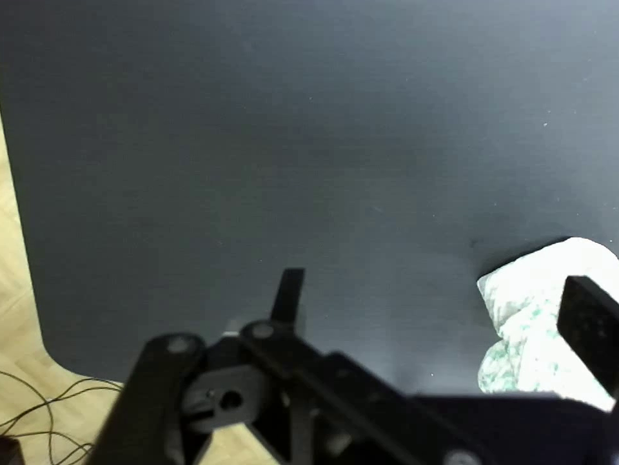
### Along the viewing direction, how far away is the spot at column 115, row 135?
The depth is 550 millimeters.

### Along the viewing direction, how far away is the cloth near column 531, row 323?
The depth is 460 millimeters.

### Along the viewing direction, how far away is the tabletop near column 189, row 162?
The depth is 551 millimeters.

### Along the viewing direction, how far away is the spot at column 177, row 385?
The depth is 96 millimeters.

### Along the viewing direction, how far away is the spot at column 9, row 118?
The depth is 561 millimeters.

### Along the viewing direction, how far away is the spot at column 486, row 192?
The depth is 509 millimeters.

